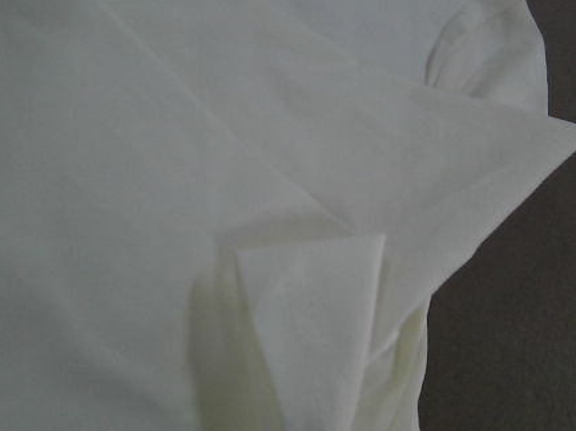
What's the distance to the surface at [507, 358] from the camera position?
0.236 m
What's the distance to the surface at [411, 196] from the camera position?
0.217 m
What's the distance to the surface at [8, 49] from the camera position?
0.174 m
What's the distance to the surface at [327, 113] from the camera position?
0.224 m
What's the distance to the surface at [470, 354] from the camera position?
0.228 m
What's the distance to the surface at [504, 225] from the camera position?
0.257 m
